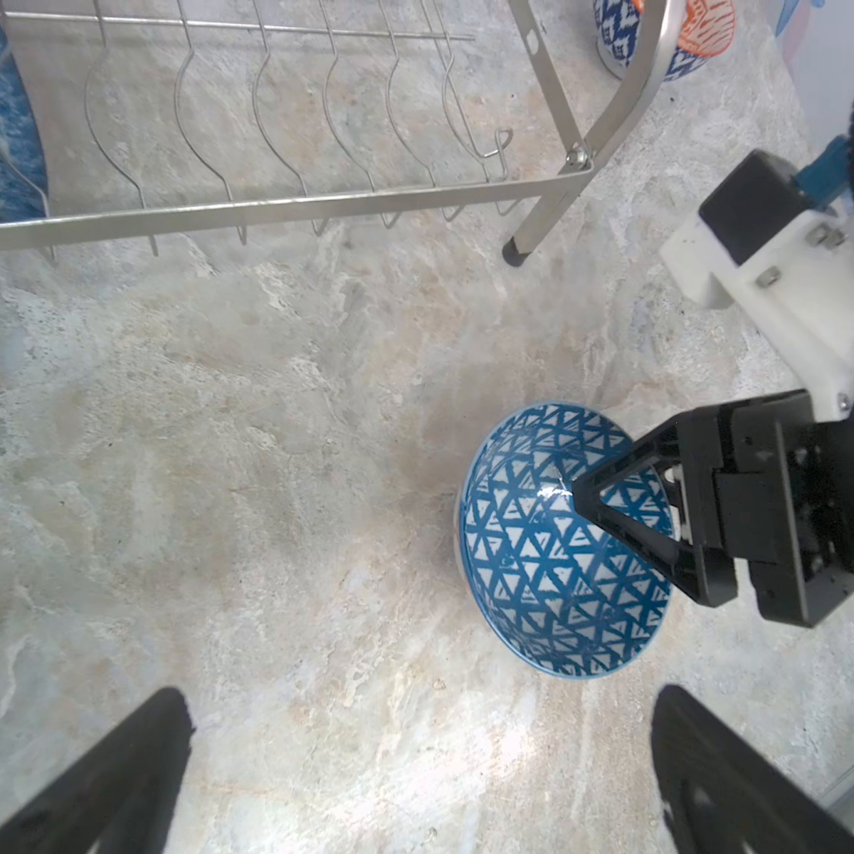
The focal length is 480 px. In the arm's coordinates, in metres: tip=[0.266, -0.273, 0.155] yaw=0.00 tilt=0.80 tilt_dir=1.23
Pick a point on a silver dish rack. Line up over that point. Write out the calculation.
Silver dish rack: at (586, 149)
Spot straight below the gripper: (316, 638)
Error right in the image ≈ 0.107 m
Error up in the image ≈ 0.212 m
Image right, in the arm's axes = (cos(yaw), sin(yaw)) = (cos(0.00), sin(0.00)) = (1.000, 0.000)
Image up, in the arm's axes = (-sin(yaw), cos(yaw)) = (0.000, 1.000)
Move = error right · image right + error up · image up = 0.107 · (1.000, 0.000) + 0.212 · (0.000, 1.000) = (0.107, 0.212) m
Target = tip + move = (0.266, -0.273) + (0.107, 0.212) = (0.373, -0.061) m
Length of the move = √(0.107² + 0.212²) = 0.237 m
Already lined up (within 0.02 m)? 0.237 ≥ 0.02, so no
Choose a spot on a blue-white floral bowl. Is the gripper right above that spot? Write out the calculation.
Blue-white floral bowl: at (571, 600)
Spot straight below the gripper: (316, 638)
Error right in the image ≈ 0.128 m
Error up in the image ≈ 0.014 m
Image right, in the arm's axes = (cos(yaw), sin(yaw)) = (cos(0.00), sin(0.00)) = (1.000, 0.000)
Image up, in the arm's axes = (-sin(yaw), cos(yaw)) = (0.000, 1.000)
Move = error right · image right + error up · image up = 0.128 · (1.000, 0.000) + 0.014 · (0.000, 1.000) = (0.128, 0.014) m
Target = tip + move = (0.266, -0.273) + (0.128, 0.014) = (0.394, -0.259) m
Length of the move = √(0.128² + 0.014²) = 0.129 m
Lined up (within 0.02 m)? 0.129 ≥ 0.02, so no
